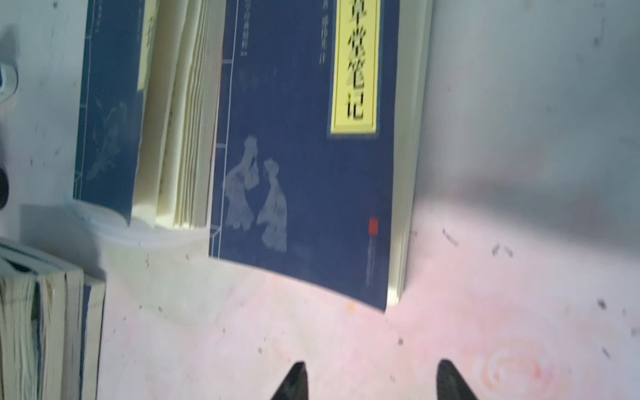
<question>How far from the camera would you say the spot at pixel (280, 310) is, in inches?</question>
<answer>It's about 7.7 inches away.</answer>
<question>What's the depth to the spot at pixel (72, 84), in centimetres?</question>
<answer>29.2 centimetres from the camera.</answer>
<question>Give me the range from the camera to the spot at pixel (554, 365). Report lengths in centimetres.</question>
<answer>It's about 12.7 centimetres away.</answer>
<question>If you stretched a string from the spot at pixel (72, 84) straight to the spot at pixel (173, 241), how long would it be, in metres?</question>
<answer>Around 0.171 metres, point to point.</answer>
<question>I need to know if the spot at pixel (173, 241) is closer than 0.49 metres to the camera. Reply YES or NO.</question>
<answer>YES</answer>
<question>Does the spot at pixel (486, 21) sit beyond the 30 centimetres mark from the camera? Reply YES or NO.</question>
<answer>NO</answer>
